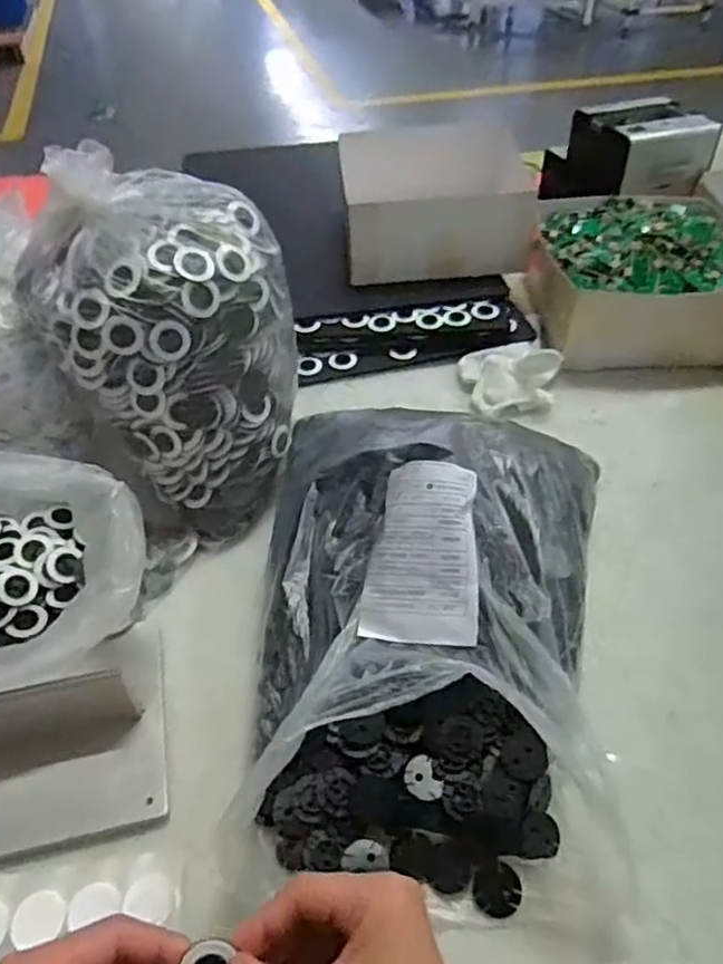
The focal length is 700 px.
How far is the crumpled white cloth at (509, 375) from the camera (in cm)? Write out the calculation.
Endpoints: (457, 379), (563, 359)
Physical size ≈ 10.7 cm
Apparent size = √((563 - 457)² + (379 - 359)²) = 108 px
Distance = focal length · physical size / apparent size = 700 · 10.7 / 108 = 69.4 cm
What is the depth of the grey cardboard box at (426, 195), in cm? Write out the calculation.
Endpoints: (345, 204), (537, 204)
Physical size ≈ 22.7 cm
Apparent size = 537 - 345 = 192 px
Distance = focal length · physical size / apparent size = 700 · 22.7 / 192 = 82.8 cm
